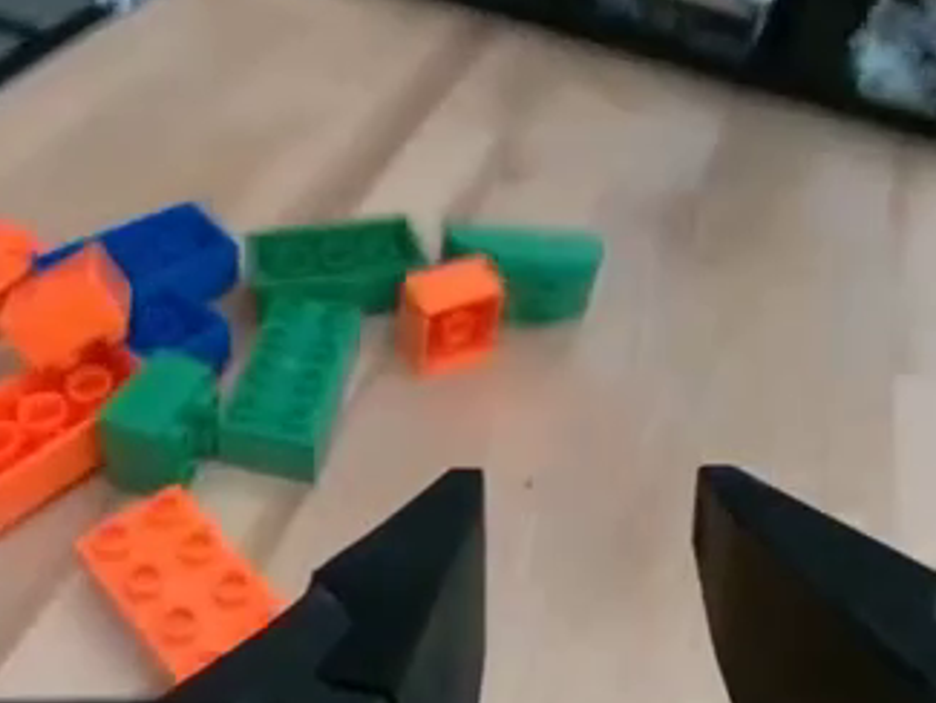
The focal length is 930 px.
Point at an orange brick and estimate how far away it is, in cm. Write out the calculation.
Position in the image: (67, 309)
Opposite edges: (45, 272), (85, 346)
Size in pixels = √((85 − 45)² + (346 − 272)²) = 84 px
Real size ≈ 2.7 cm
Distance = focal length × real size / size in pixels = 930 × 2.7 / 84 = 29.9 cm
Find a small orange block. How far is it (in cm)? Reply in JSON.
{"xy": [188, 589], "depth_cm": 24.4}
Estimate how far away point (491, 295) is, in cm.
32.9
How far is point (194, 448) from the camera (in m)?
0.285
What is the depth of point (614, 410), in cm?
33.8
